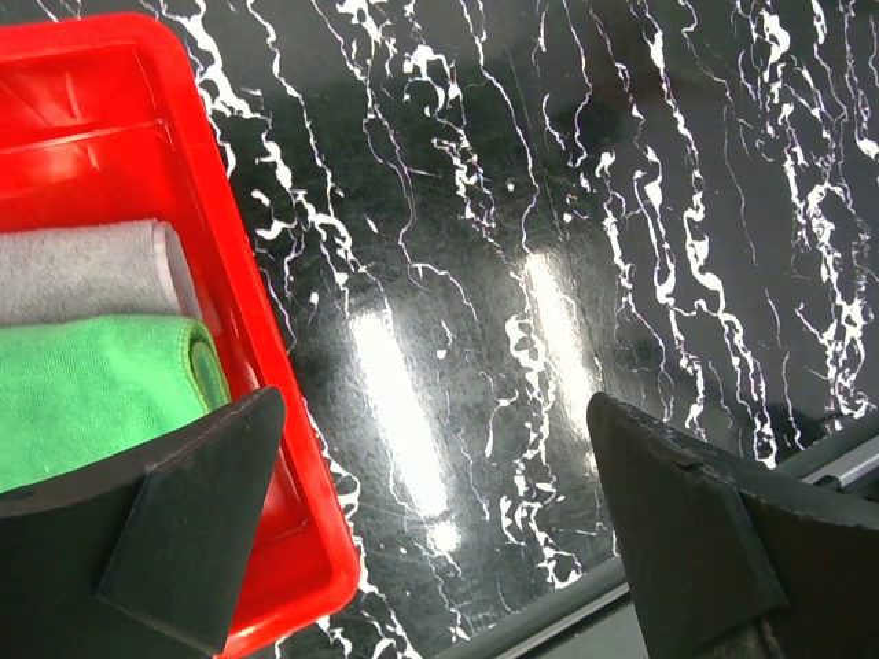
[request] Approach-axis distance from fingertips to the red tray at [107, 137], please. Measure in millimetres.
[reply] approximately 189 millimetres
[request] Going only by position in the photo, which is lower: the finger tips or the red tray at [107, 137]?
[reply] the finger tips
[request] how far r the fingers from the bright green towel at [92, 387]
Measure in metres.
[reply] approximately 0.197 metres
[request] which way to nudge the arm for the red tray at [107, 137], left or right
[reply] left
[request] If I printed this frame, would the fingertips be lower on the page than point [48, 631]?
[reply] no
